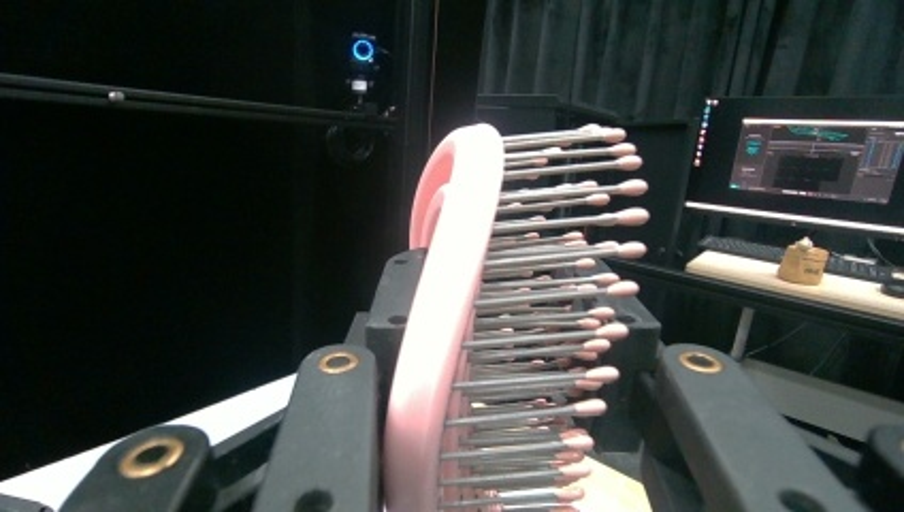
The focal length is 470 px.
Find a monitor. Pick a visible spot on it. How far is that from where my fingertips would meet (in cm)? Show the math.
Where the fingertips would meet: at (487, 283), depth: about 11.2 cm
Monitor: at (798, 156), depth: about 129.3 cm
Forward = object depth - fingertip depth = 129.3 - 11.2 = 118.1 cm
Right of the fingertips: about 96.8 cm
Down from the fingertips: about -28.5 cm
Total distance = sqrt(forward^2 + right^2 + down^2) = sqrt(118.1^2 + 96.8^2 + (-28.5)^2) = 155.3 cm
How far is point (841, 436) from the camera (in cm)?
137.6
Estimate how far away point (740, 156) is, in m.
1.38
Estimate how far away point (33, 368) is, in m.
0.95
